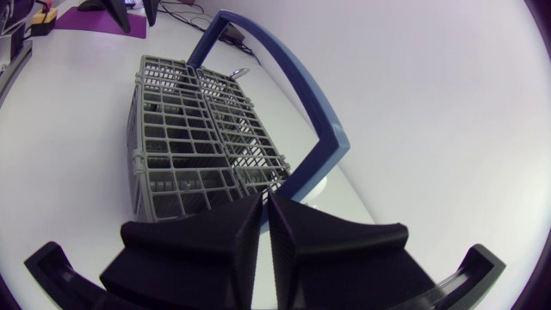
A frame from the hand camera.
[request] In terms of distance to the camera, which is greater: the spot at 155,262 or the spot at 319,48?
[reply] The spot at 319,48.
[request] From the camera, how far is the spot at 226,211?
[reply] 2.7 in.
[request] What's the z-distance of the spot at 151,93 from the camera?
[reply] 6.4 in.
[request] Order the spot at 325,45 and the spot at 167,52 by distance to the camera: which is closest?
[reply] The spot at 167,52.
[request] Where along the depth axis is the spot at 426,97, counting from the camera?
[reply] 17.2 in.
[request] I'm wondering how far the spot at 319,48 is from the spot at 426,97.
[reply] 17.4 in.
